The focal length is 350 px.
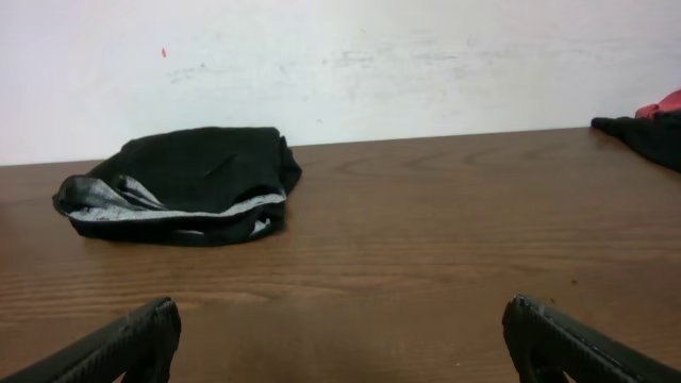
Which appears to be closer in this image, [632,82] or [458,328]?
[458,328]

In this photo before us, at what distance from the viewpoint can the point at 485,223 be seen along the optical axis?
0.41 meters

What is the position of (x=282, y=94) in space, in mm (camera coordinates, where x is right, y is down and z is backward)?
(-100, -160, -565)

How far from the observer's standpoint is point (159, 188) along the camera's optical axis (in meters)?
0.39

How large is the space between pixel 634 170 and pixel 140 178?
2.215 feet

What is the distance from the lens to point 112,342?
6.8 cm

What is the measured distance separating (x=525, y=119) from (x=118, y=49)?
0.69 metres

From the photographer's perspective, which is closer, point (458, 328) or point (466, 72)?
point (458, 328)

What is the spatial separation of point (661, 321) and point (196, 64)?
62.6 centimetres

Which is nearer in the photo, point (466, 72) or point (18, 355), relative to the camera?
point (18, 355)

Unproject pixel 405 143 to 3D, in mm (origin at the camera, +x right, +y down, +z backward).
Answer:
(110, -86, -611)

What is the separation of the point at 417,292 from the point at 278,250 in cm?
15.3

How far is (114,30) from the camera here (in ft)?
1.62

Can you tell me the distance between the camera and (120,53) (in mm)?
510

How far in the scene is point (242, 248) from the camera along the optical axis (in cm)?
38.0

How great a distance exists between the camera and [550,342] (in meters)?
0.08

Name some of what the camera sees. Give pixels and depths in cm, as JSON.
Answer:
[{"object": "scuffed white wall", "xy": [371, 53], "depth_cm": 55.0}]

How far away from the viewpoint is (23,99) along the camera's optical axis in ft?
1.73
